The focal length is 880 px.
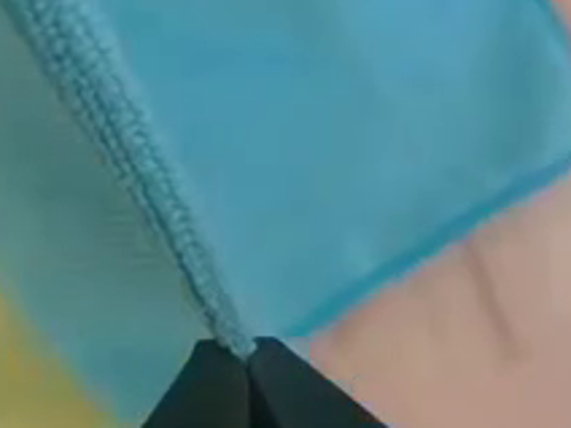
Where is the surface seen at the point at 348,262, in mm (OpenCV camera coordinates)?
(16, 13, 240)

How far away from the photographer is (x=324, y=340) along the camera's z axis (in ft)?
0.78

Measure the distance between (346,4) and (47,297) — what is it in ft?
0.39

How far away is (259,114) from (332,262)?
4.4cm

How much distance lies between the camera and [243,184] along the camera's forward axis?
0.23 m

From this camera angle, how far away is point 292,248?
23.2 cm

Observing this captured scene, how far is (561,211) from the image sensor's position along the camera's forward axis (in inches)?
10.86

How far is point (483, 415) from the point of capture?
258 millimetres

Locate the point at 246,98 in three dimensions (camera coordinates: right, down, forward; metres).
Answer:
(-0.011, -0.030, 0.230)

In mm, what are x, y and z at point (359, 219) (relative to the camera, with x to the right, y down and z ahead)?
(19, 2, 243)

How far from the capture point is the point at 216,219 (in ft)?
0.73

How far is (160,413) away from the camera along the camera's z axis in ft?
0.27

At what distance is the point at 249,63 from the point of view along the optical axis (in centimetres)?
23.1

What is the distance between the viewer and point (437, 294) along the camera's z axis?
0.25 m

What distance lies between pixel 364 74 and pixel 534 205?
0.07 metres
